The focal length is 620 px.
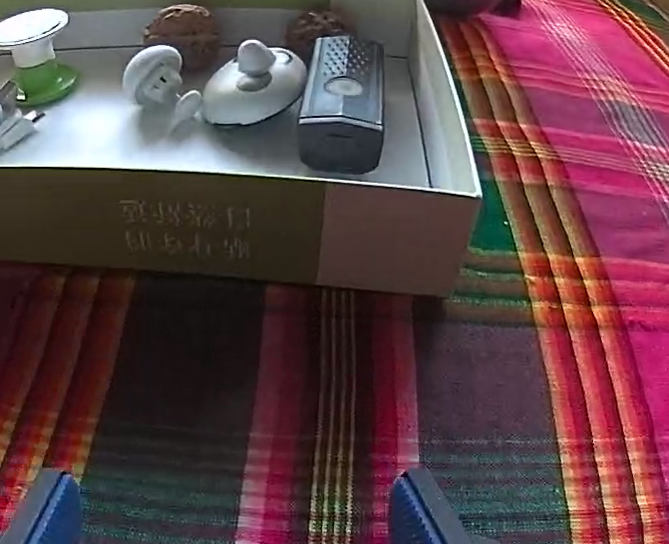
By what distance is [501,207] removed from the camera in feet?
0.655

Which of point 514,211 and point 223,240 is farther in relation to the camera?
point 514,211

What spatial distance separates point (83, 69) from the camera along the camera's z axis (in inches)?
9.60

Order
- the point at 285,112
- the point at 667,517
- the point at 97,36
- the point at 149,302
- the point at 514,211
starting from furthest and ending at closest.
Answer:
the point at 97,36 → the point at 285,112 → the point at 514,211 → the point at 149,302 → the point at 667,517

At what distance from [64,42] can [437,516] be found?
0.260 meters

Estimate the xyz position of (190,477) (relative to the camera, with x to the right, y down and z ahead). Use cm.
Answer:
(-3.1, 4.5, 12.6)

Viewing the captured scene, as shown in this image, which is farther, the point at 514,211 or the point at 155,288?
the point at 514,211

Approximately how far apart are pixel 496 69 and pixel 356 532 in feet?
0.731

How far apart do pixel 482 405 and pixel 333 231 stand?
0.056 metres

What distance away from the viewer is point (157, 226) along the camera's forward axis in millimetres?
149

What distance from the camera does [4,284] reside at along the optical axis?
0.518 ft

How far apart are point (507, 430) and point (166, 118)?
161 millimetres

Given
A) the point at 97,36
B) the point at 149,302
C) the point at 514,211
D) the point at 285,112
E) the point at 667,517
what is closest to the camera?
the point at 667,517

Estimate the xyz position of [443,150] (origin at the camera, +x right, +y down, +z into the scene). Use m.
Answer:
(0.034, -0.037, 0.184)

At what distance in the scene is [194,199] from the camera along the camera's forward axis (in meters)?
0.143

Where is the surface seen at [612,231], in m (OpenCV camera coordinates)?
(0.098, -0.016, 0.199)

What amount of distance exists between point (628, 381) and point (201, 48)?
0.193m

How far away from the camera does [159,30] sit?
0.734 ft

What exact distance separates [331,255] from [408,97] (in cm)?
11.1

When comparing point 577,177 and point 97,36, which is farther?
point 97,36

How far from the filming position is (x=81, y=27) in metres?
0.250

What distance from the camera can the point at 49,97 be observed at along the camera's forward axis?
222 millimetres

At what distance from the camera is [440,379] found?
0.495 feet
